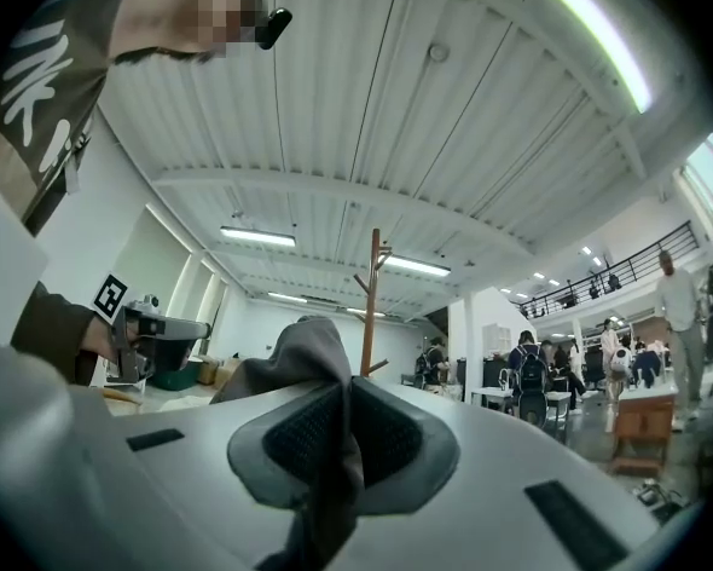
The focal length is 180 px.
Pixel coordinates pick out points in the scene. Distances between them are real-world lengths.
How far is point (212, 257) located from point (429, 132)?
469.1 centimetres

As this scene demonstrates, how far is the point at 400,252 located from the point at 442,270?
749 millimetres

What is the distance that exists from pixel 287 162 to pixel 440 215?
180.0cm

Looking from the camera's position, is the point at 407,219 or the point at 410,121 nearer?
the point at 410,121

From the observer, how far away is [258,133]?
1.317 m

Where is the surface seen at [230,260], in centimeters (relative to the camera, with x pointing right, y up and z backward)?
(-306.6, 61.4, -386.7)

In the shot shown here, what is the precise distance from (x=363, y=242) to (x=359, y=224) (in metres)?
0.423

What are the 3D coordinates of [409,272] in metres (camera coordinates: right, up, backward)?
(1.080, 0.261, -3.688)

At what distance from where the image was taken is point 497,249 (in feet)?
8.388

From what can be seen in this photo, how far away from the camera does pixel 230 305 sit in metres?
4.408

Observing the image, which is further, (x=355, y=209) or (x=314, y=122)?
(x=355, y=209)

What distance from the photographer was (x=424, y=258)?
308.8 centimetres

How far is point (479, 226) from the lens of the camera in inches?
81.68

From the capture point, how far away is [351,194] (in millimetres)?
1799

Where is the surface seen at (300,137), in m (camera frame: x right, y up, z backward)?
(-0.506, 1.385, -1.386)

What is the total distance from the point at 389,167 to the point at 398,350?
5072 millimetres

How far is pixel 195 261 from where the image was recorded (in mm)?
3036

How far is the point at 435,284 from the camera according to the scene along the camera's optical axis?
12.895 ft

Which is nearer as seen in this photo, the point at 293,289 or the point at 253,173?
the point at 253,173

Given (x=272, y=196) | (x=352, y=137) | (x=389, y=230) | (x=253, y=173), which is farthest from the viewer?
(x=389, y=230)

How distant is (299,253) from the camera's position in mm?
3423

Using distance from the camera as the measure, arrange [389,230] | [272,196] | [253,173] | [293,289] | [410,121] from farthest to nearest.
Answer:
[293,289], [389,230], [272,196], [253,173], [410,121]

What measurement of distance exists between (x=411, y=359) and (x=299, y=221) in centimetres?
510.6
